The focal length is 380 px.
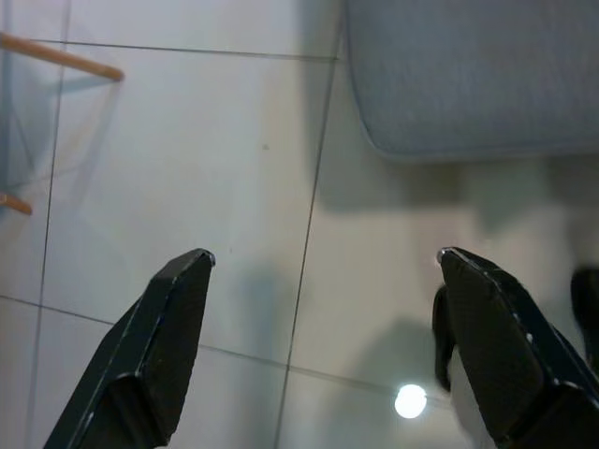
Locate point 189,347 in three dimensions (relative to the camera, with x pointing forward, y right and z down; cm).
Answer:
(9.1, -2.7, 3.0)

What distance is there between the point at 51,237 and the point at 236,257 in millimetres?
436

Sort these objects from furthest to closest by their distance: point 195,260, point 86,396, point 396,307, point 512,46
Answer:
point 396,307, point 512,46, point 195,260, point 86,396

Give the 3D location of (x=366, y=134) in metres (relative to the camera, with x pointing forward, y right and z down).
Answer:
(0.291, 0.047, -0.065)

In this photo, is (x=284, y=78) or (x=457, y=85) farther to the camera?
(x=284, y=78)

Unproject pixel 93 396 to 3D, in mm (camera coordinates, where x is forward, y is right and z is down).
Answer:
(64, -35, 29)

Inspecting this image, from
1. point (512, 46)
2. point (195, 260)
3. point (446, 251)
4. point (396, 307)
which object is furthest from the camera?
point (396, 307)

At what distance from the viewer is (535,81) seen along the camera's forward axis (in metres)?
0.262

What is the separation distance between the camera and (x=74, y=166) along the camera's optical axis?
0.791 meters

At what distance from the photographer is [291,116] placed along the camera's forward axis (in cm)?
68.3

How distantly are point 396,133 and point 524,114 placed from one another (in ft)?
0.288

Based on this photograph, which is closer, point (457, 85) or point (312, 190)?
point (457, 85)

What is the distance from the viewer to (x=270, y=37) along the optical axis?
69.8cm

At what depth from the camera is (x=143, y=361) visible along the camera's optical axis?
68 mm

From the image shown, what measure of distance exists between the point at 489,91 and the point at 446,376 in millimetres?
498

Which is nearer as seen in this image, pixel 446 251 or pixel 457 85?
pixel 446 251

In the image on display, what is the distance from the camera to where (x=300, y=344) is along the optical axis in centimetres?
66.5

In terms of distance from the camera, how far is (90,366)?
72 millimetres

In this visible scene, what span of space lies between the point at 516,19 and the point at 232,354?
2.057ft

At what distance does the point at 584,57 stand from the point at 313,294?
1.630 feet

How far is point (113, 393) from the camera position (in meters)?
0.065

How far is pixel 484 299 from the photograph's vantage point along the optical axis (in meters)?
0.088

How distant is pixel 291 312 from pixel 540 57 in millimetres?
521
